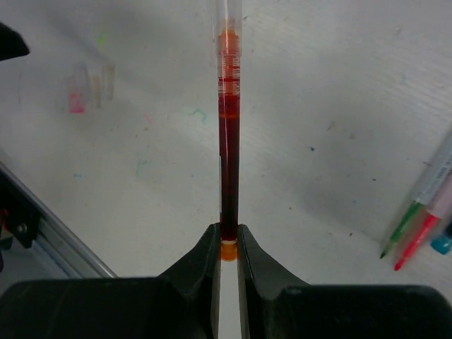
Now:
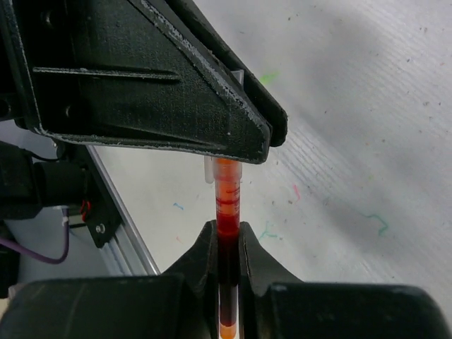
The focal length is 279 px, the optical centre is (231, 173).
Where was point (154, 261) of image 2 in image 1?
[76, 235]
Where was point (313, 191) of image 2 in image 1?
[157, 112]
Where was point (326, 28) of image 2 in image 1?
out of view
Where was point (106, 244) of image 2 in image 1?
[33, 241]
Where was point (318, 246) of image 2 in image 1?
[173, 154]
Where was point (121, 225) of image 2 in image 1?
[43, 219]
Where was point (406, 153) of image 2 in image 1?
[198, 55]
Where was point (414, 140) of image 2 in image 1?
[199, 43]
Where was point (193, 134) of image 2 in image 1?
moved
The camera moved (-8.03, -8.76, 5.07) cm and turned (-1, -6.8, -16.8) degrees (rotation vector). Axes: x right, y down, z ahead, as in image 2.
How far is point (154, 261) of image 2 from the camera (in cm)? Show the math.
Same point in image 1: (76, 235)
Lens distortion: small
Without the rotation = (76, 235) rotated by (1, 6.8, 16.8) degrees = (107, 187)
Shift in y = 187 - 261 = -74 px
Pixels from centre = 187 - 173 = 14 px
Depth = (focal length * move down - pixels from centre * move ahead) / shift = (279 * (-8.76) - 14 * 5.07) / (-74) = (-2444.04 - 70.98) / (-74) = -2515.02 / (-74) = 34.0 cm
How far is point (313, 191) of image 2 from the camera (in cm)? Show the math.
Same point in image 1: (157, 112)
Lens distortion: small
Without the rotation = (157, 112) rotated by (1, 6.8, 16.8) degrees = (212, 94)
Shift in x = 212 - 313 = -101 px
Pixels from centre = 212 - 231 = -19 px
Depth = (focal length * move right - pixels from centre * move ahead) / shift = (279 * (-8.03) - (-19) * 5.07) / (-101) = (-2240.37 - (-96.33)) / (-101) = -2144.04 / (-101) = 21.2 cm
